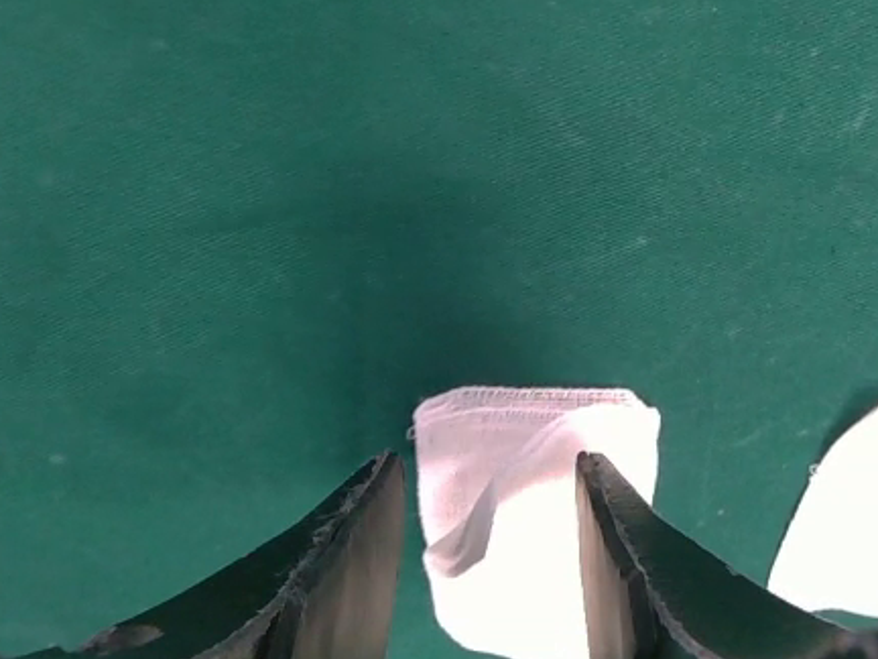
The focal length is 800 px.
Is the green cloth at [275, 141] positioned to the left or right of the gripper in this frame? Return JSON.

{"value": "left"}

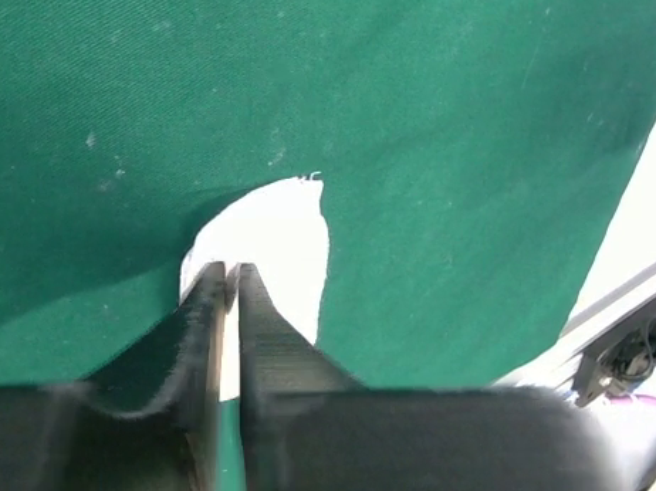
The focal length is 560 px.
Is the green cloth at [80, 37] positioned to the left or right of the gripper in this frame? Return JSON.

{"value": "left"}

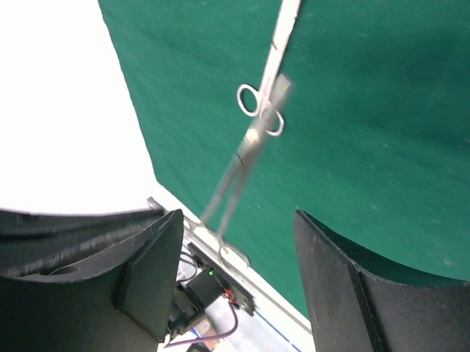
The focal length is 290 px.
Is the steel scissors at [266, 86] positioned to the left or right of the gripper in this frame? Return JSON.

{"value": "right"}

